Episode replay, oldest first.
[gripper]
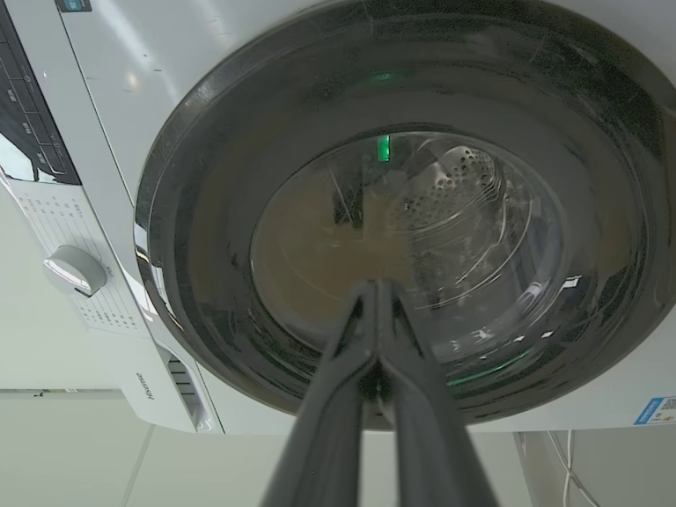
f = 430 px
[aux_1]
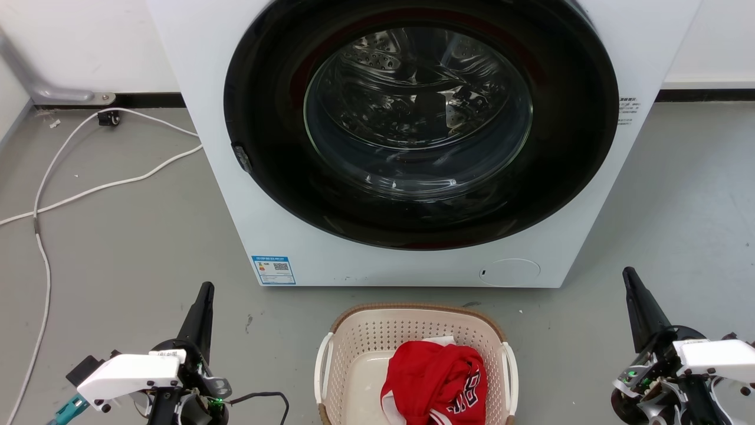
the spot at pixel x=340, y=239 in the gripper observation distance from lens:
451 millimetres
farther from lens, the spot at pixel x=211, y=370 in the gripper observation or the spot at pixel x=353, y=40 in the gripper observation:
The spot at pixel x=211, y=370 in the gripper observation
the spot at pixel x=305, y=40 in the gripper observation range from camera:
269 millimetres
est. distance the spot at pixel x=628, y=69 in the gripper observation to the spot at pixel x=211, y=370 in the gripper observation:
460 millimetres
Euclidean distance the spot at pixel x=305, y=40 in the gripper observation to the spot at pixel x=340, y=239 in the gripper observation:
216 millimetres
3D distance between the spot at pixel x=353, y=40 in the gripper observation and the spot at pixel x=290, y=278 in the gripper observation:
252 millimetres
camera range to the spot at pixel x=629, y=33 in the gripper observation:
299 millimetres
